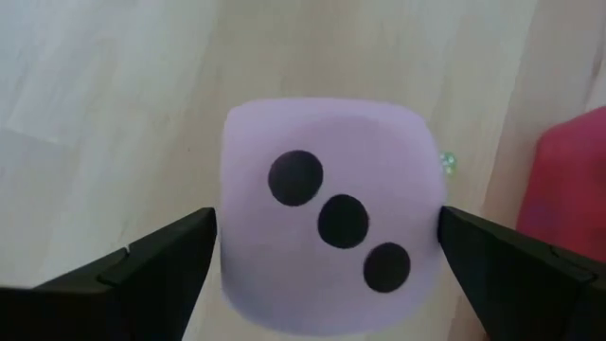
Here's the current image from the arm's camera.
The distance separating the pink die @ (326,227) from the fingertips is 0.3 centimetres.
